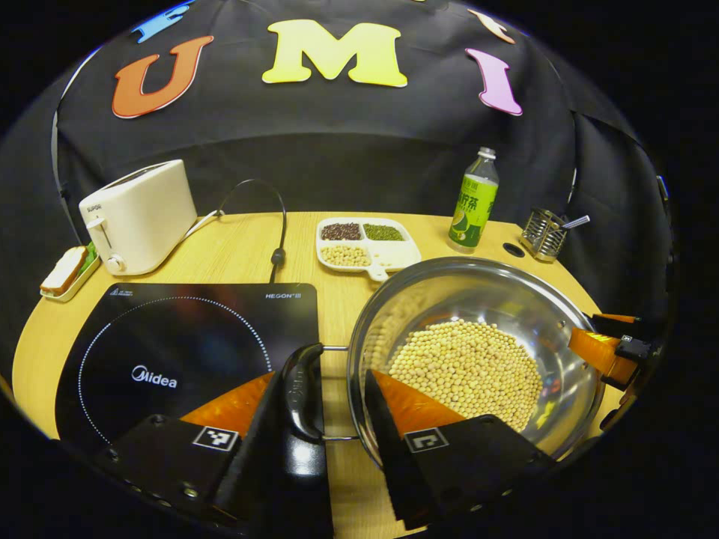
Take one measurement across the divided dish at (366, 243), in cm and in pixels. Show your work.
True size ≈ 15.4 cm
Edges: (316, 248), (419, 251)
Size in the image = sqrt((419 - 316)^2 + (251 - 248)^2) = 103 px
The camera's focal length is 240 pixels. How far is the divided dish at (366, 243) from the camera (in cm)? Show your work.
Depth = focal length * true size / size in the image = 240 * 15.4 / 103 = 35.9 cm
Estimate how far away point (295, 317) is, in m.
0.208
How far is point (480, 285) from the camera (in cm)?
21.7
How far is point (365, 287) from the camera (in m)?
0.294
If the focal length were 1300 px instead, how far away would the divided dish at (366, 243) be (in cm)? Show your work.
Depth = focal length * true size / size in the image = 1300 * 15.4 / 103 = 194.4 cm
